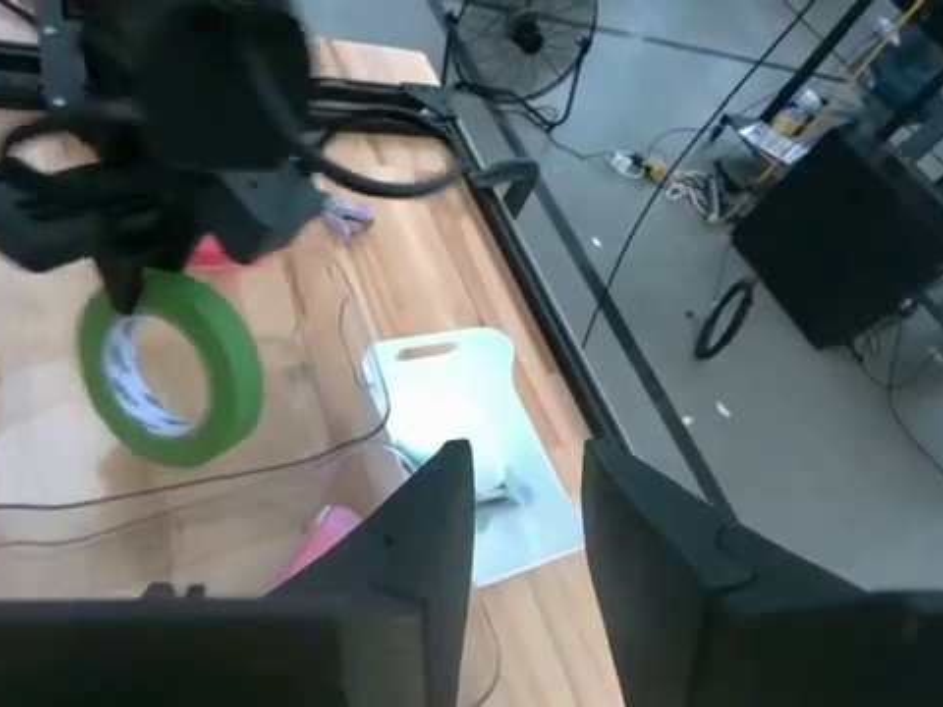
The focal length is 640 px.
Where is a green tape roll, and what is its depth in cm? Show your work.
Location: (177, 442)
Endpoints: (139, 298), (213, 459)
Span in pixels = √((213 - 139)² + (459 - 298)²) = 177 px
True span ≈ 9.3 cm
Depth = focal length · true span / span in pixels = 640 · 9.3 / 177 = 33.6 cm
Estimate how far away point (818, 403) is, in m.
2.352
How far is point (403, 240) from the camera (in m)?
0.683
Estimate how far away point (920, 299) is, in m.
2.712
